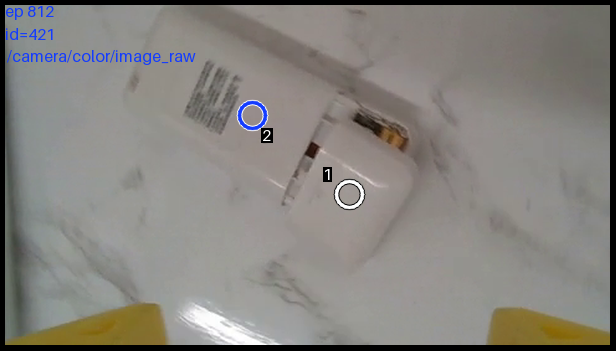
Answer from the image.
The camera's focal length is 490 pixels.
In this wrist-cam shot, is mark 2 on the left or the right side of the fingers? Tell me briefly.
That's left.
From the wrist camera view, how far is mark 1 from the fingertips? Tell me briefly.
roughly 9 cm
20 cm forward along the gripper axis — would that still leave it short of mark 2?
no
